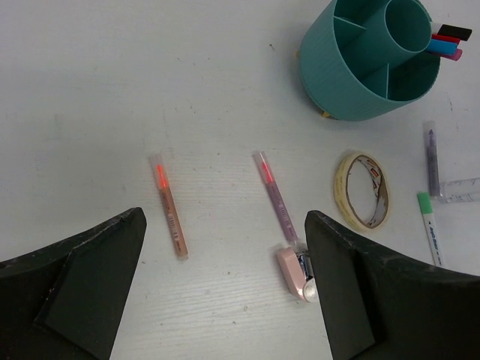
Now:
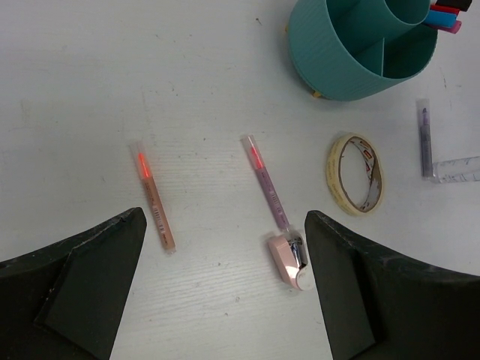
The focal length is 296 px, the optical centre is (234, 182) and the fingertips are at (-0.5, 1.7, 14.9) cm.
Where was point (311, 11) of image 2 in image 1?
[320, 38]
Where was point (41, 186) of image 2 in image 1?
[68, 192]
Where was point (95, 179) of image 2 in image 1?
[117, 187]
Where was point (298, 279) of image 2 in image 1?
[305, 291]
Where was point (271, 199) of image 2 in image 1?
[280, 213]
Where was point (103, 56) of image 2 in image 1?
[129, 76]
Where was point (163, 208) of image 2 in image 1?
[177, 217]
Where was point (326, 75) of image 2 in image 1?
[334, 97]
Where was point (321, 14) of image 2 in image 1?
[329, 41]
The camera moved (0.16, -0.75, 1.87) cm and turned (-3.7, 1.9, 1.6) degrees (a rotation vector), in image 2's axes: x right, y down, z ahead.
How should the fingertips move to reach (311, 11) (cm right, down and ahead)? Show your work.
Match in image 1: (320, 38)
Lens distortion: small
Corrected for the turn = (320, 38) rotated by (3.7, -1.9, -1.6) degrees = (308, 13)
Disparity in x = 308 - 311 = -3 px, too small to triangulate
Estimated depth ≈ 29.2 cm
Right of the camera ≈ 7.7 cm
Down from the camera ≈ -17.1 cm
From the fingertips = (right, down, depth) - fingertips = (7.7, -17.1, 29.2) - (-0.5, 1.7, 14.9) = (8.2, -18.8, 14.3) cm
Between the fingers? no
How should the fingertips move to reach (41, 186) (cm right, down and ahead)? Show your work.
Match in image 1: (68, 192)
Lens distortion: small
Corrected for the turn = (68, 192) rotated by (3.7, -1.9, -1.6) degrees = (55, 178)
Disparity in x = 55 - 41 = 14 px
Pixels from centre = 55 - 234 = -179 px
Depth = (focal length · move right - pixels from centre · move ahead) / disparity = (296 · 0.16 - (-179) · 1.87) / 14 = (47.36 - (-334.73)) / 14 = 382.09 / 14 = 27.3 cm
Right of the camera ≈ -18.0 cm
Down from the camera ≈ 0.3 cm
From the fingertips = (right, down, depth) - fingertips = (-18.0, 0.3, 27.3) - (-0.5, 1.7, 14.9) = (-17.5, -1.4, 12.4) cm
Between the fingers? no
